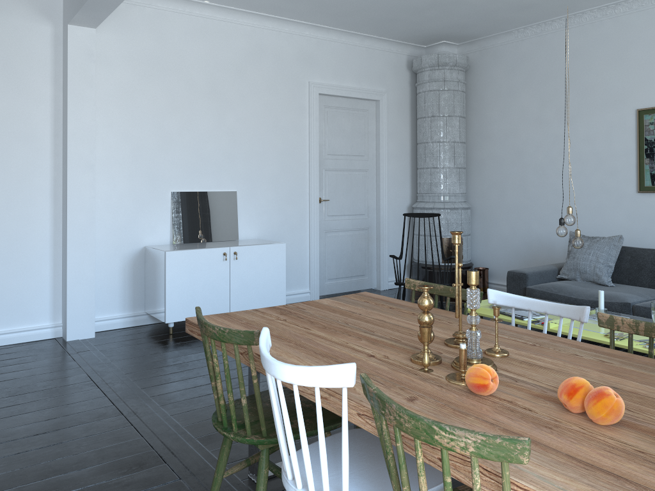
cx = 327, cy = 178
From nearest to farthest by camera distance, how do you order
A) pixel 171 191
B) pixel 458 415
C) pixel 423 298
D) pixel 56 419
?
pixel 458 415 → pixel 423 298 → pixel 56 419 → pixel 171 191

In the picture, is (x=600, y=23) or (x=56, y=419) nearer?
(x=56, y=419)

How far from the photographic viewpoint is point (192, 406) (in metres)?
3.29

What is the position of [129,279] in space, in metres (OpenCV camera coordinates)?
(-1.82, 0.93, 5.19)

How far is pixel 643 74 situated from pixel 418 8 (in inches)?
89.6

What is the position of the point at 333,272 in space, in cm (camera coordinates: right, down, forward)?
(7, 111, 661)

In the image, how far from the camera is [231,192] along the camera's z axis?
5789 mm

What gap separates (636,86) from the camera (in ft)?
18.1

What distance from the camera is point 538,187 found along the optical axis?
6.38 metres

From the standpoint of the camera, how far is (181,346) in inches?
179

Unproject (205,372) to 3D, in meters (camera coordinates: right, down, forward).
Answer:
(-0.85, 1.34, 3.90)

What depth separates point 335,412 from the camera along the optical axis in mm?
1555

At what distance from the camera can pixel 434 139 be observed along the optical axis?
270 inches

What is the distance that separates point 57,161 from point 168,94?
1.18m

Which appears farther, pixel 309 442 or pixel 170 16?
pixel 170 16

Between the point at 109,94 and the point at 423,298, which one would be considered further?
the point at 109,94

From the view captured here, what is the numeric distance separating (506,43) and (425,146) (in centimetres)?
155

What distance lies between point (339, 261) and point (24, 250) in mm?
3348

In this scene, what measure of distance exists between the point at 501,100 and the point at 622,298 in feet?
9.77

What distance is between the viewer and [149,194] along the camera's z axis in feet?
17.4

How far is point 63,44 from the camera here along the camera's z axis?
487cm

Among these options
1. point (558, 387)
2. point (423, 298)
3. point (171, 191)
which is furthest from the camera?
point (171, 191)

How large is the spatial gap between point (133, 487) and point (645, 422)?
2.04 meters
